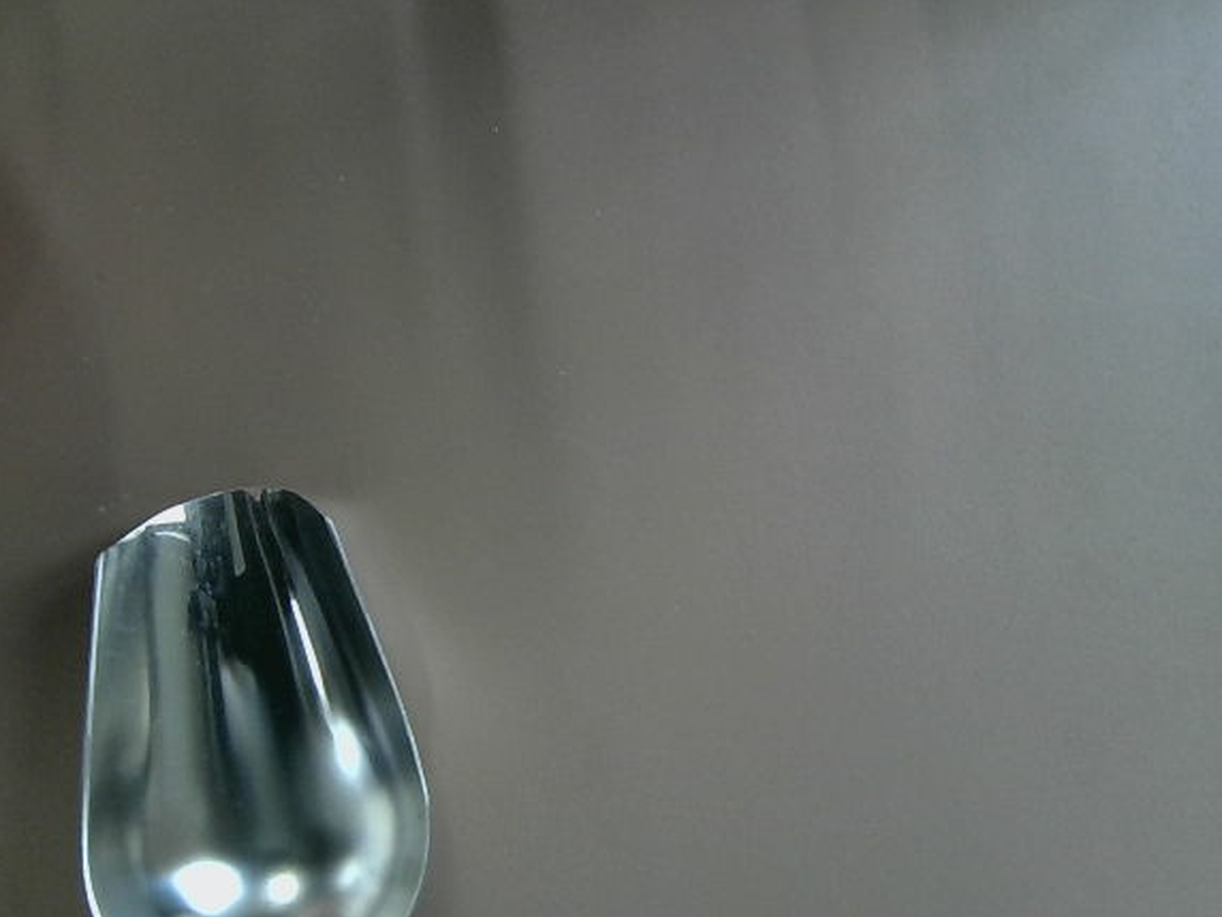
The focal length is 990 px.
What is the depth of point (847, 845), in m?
0.330
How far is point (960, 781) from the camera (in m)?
0.333
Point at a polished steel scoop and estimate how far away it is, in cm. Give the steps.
Location: (253, 738)
Opposite edges: (84, 731), (409, 731)
Span in the image = 409 - 84 = 325 px
Physical span ≈ 9.2 cm
Distance from the camera = focal length · physical span / span in the image = 990 · 9.2 / 325 = 28.0 cm
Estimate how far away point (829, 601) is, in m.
0.327
